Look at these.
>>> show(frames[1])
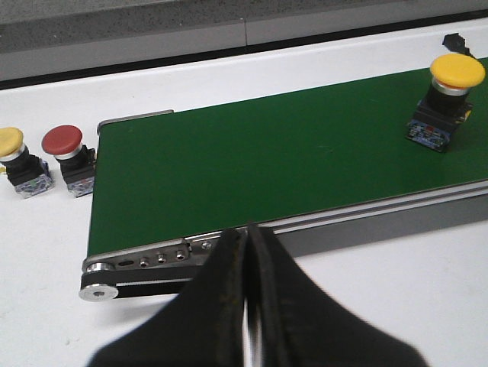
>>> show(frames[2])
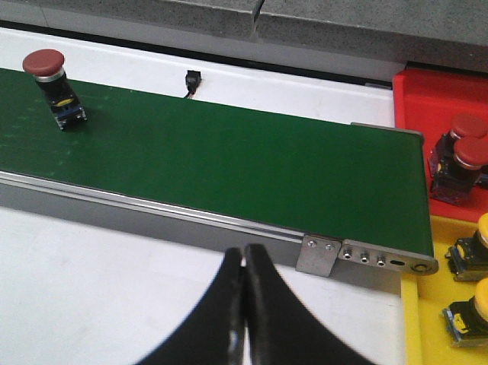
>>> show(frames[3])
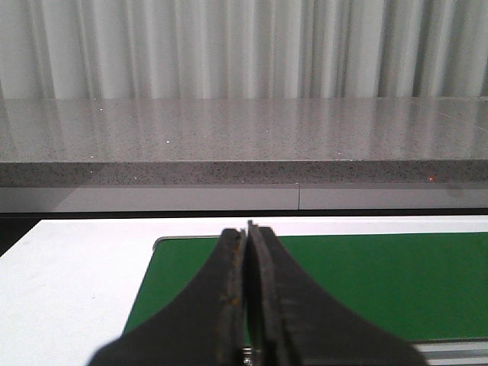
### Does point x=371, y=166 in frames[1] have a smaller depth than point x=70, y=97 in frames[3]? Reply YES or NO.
YES

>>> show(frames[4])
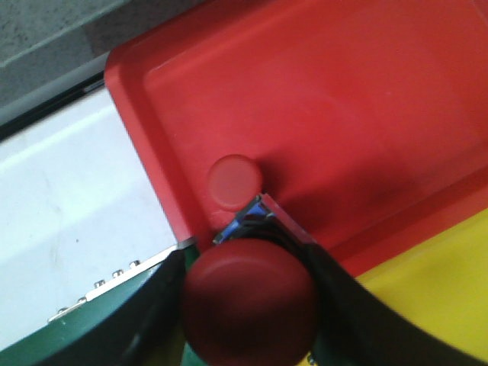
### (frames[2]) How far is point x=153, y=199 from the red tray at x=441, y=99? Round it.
17 inches

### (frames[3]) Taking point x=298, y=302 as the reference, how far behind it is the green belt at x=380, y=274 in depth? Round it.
11 inches

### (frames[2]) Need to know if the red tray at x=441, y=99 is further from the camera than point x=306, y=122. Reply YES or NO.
YES

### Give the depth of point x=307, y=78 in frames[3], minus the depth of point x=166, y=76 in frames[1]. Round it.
20 inches

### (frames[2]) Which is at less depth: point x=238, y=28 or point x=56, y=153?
Point x=56, y=153

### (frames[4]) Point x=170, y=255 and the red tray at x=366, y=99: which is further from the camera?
The red tray at x=366, y=99

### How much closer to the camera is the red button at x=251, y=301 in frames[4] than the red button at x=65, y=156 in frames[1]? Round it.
11 inches

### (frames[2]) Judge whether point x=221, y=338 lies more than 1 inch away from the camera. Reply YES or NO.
YES

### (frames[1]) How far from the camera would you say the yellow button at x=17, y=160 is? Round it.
15 inches

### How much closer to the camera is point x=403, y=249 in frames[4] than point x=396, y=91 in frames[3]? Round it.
31 inches

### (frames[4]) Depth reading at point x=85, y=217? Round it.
13 inches

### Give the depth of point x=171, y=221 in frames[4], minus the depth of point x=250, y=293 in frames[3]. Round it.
7 inches

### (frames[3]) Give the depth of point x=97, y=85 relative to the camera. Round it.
42 inches

